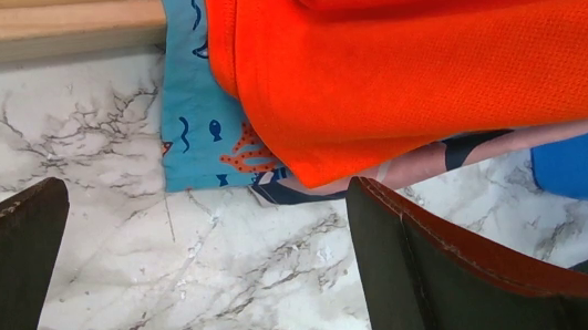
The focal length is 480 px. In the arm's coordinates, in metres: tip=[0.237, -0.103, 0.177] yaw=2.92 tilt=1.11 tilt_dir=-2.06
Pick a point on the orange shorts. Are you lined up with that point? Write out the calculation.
Orange shorts: pixel (445, 22)
Going straight down, the gripper lands at: (89, 198)
Error right in the picture ≈ 0.123 m
Error up in the picture ≈ 0.080 m
Picture right, in the arm's axes = (cos(yaw), sin(yaw)) = (cos(2.92), sin(2.92)) = (-0.976, 0.220)
Picture up, in the arm's axes = (-sin(yaw), cos(yaw)) = (-0.220, -0.976)
Move = error right × picture right + error up × picture up = 0.123 × (-0.976, 0.220) + 0.080 × (-0.220, -0.976) = (-0.138, -0.051) m
Goal = tip + move = (0.237, -0.103) + (-0.138, -0.051) = (0.099, -0.154) m
Distance to move = √((-0.138)² + (-0.051)²) = 0.147 m
Lined up (within 0.02 m)? 0.147 ≥ 0.02, so no
